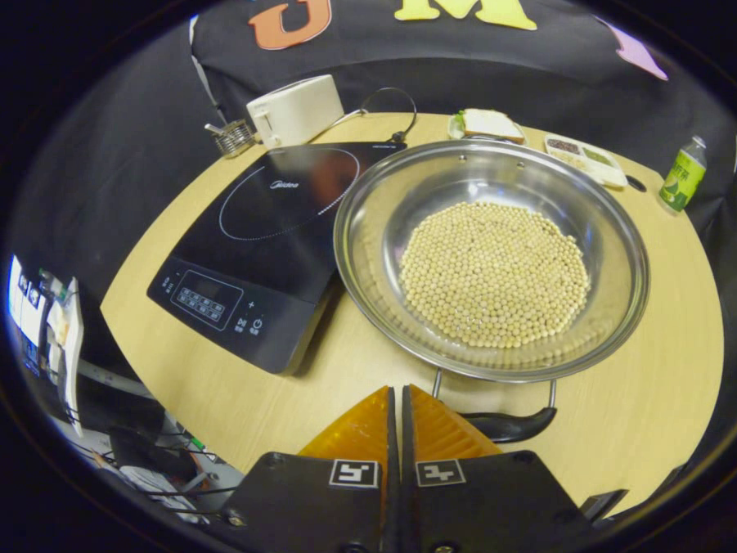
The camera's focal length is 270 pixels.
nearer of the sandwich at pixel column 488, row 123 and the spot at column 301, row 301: the spot at column 301, row 301
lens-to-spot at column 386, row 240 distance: 25 centimeters
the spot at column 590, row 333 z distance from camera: 15 centimeters
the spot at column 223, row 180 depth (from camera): 47 centimeters
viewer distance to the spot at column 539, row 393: 16 centimeters
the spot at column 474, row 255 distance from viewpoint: 24 centimeters
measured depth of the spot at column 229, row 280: 22 centimeters
